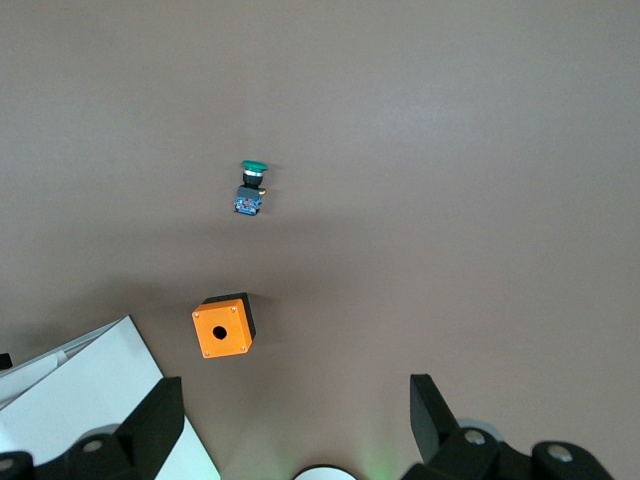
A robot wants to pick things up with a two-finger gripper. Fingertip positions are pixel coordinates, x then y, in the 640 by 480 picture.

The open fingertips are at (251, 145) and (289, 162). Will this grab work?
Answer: No

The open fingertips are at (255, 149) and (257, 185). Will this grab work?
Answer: No

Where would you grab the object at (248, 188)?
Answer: [[235, 183], [272, 193]]

